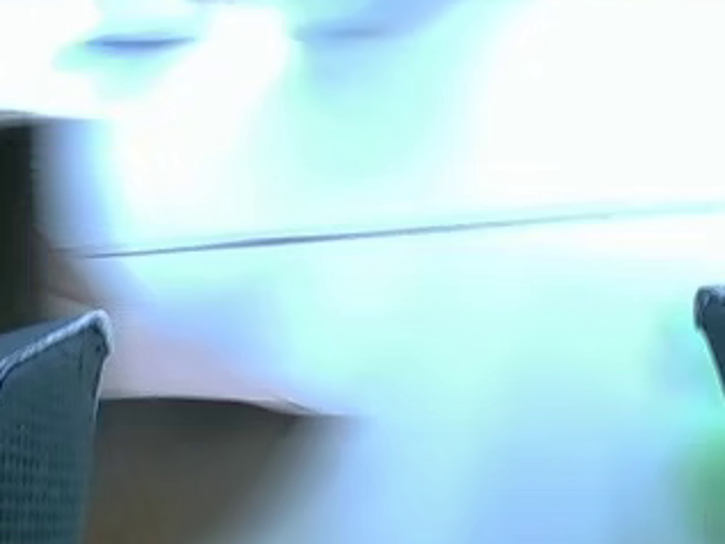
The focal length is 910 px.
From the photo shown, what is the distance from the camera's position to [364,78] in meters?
0.393

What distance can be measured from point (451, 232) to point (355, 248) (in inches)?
1.27

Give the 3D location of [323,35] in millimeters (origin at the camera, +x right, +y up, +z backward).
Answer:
(-19, 116, -439)

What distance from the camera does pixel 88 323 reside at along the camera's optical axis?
0.101 m

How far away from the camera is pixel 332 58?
1.367 ft

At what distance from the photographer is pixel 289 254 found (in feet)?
1.007

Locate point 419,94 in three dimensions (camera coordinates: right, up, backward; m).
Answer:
(0.023, 0.072, -0.368)

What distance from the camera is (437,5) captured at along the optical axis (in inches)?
16.62

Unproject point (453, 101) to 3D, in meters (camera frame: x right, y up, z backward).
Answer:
(0.036, 0.067, -0.354)

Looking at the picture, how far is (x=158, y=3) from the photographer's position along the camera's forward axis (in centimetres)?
50.7

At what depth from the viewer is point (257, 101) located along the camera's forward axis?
41.0 centimetres

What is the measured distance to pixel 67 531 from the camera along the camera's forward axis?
0.088 m

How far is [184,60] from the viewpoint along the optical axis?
47.6cm
